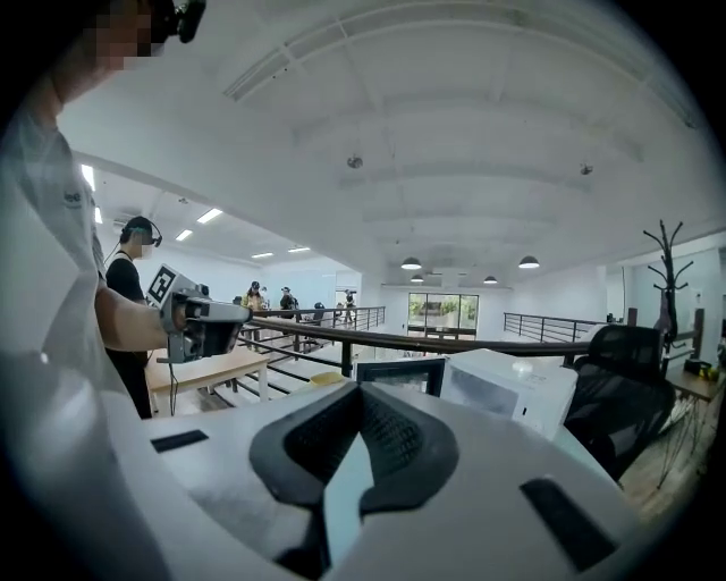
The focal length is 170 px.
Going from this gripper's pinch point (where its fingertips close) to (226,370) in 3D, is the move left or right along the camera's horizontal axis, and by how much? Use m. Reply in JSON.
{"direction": "left", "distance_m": 0.811}

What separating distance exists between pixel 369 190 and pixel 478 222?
3165mm

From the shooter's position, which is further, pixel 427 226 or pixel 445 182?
pixel 427 226

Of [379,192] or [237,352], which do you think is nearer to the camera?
[237,352]

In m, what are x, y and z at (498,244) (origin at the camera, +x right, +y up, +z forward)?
(4.575, 1.681, 4.815)

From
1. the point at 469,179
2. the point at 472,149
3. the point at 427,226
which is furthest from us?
the point at 427,226

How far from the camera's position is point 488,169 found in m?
2.330

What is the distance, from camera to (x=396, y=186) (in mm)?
3283

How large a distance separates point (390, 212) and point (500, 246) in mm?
4126

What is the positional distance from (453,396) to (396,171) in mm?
3495

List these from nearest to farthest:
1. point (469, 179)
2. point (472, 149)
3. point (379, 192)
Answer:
point (472, 149)
point (469, 179)
point (379, 192)

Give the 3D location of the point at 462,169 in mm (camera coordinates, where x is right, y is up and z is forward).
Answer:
(1831, 2310, 2509)

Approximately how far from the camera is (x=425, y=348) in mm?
891

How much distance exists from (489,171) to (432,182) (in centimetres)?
113.2

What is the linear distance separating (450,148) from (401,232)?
10.280ft

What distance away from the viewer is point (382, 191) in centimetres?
346.5

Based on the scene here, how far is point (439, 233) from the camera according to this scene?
4971 millimetres

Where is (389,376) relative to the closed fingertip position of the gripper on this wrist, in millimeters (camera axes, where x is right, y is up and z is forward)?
(96, -226, 441)

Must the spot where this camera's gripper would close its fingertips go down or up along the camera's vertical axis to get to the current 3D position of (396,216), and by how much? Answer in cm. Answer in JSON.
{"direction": "up", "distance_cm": 221.6}

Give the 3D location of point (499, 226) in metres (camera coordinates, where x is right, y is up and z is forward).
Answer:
(3.888, 1.936, 3.954)

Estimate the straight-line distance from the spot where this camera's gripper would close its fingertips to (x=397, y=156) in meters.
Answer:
3.414

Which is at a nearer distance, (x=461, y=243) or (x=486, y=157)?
(x=486, y=157)

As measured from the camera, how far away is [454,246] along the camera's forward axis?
5.601m

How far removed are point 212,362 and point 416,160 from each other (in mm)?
3746

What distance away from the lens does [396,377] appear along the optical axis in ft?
1.821

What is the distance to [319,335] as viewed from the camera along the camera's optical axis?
1139mm

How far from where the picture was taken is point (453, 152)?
7.107ft
